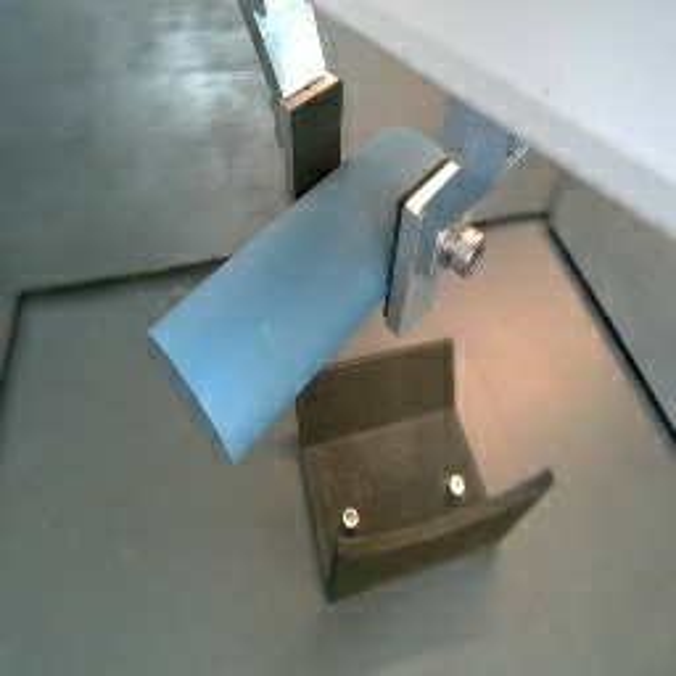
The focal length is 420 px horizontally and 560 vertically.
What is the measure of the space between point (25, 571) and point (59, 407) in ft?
0.281

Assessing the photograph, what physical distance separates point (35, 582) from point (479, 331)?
1.134ft

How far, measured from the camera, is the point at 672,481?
306 mm

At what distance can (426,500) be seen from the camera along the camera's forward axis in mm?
278

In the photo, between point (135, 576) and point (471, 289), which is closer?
point (135, 576)

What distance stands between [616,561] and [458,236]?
25.9cm

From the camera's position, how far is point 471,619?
25.3cm

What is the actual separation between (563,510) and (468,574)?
0.270 feet

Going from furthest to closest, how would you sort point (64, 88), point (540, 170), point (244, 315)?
1. point (540, 170)
2. point (64, 88)
3. point (244, 315)

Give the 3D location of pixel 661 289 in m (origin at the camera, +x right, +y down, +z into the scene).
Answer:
(0.283, -0.033, 0.349)

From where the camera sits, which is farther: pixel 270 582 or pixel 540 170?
pixel 540 170

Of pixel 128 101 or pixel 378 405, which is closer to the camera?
pixel 378 405

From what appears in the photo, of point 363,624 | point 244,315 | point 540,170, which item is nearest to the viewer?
point 244,315

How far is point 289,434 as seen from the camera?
301mm

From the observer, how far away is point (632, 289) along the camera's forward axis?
0.363m

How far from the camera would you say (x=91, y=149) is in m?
0.331

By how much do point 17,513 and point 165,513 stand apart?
0.300 feet

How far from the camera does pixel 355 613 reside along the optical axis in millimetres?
250

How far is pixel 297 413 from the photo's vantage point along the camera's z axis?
0.935 ft

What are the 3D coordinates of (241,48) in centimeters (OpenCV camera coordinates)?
(-7.6, -18.8, 35.2)

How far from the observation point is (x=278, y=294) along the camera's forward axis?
0.387 feet

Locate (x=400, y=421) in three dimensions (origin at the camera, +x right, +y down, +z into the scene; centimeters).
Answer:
(5.1, 4.4, 30.4)

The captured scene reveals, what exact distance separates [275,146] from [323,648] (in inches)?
11.63
